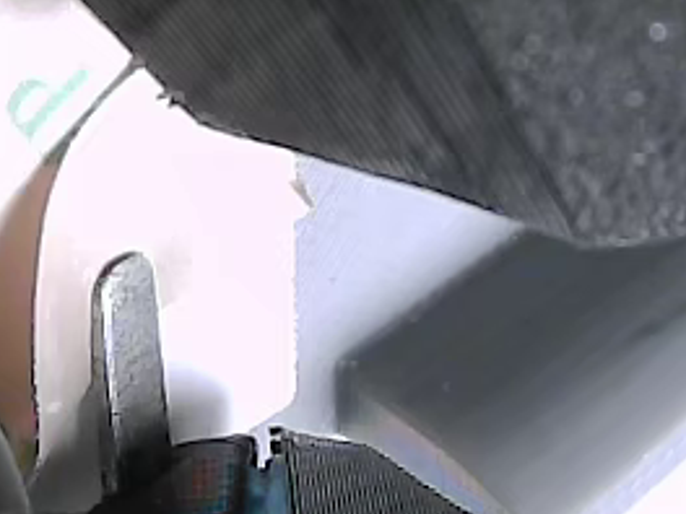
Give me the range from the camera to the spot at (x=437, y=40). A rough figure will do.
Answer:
6 centimetres
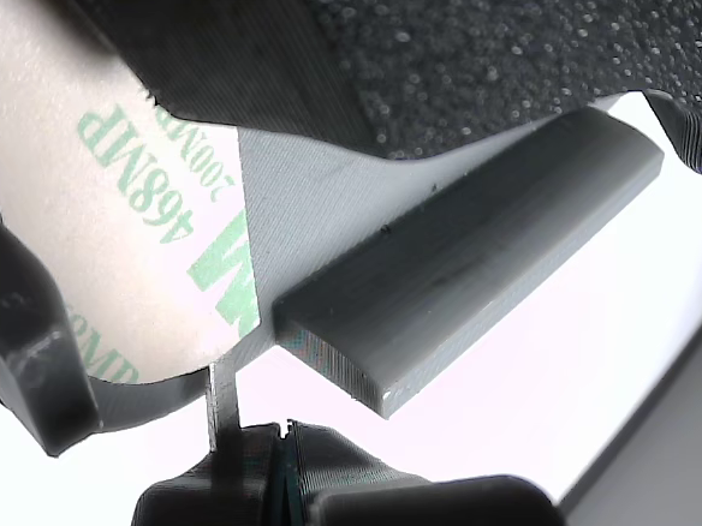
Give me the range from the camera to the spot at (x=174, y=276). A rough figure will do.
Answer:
10 centimetres
